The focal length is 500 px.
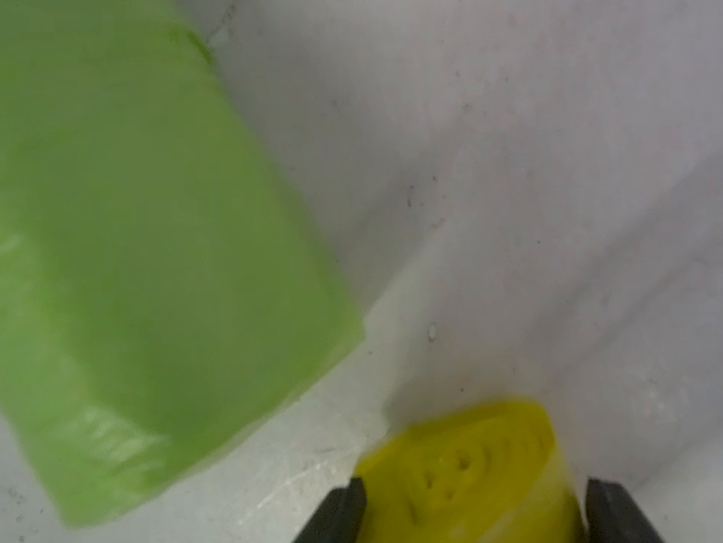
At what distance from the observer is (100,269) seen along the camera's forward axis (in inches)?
3.16

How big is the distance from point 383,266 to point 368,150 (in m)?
0.02

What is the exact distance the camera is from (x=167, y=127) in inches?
3.47

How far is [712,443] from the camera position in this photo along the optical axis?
0.10m

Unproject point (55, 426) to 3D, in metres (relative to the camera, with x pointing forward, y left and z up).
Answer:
(0.083, 0.041, -0.020)

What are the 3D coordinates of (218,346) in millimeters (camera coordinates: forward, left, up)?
(83, 20, -10)

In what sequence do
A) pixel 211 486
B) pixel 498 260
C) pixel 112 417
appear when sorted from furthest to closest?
pixel 211 486 → pixel 498 260 → pixel 112 417

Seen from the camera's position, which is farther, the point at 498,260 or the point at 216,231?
the point at 498,260

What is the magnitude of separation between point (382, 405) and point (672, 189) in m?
0.08

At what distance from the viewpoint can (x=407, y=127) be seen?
10.7 centimetres

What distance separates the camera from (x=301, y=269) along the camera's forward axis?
0.309 ft

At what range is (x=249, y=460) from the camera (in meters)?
0.13

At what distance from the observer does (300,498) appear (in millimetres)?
133

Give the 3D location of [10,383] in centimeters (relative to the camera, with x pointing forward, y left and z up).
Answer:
(8.5, 4.8, -1.4)

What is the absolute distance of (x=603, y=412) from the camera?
10.9 cm

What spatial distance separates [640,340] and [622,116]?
47 mm

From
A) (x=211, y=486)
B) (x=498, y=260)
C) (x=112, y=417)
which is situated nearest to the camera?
(x=112, y=417)

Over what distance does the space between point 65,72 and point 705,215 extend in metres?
0.12

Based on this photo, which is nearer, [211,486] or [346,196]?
[346,196]

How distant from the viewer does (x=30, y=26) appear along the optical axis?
0.268 feet

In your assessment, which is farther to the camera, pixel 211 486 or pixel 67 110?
pixel 211 486

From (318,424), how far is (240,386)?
50 mm
